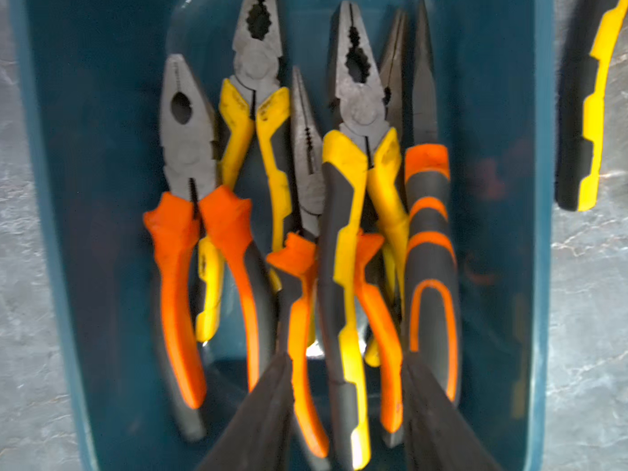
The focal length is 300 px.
move to the dark teal storage box @ (44, 166) in tool frame (cm; count right and down and forward as positive) = (-9.8, -5.2, +3.2)
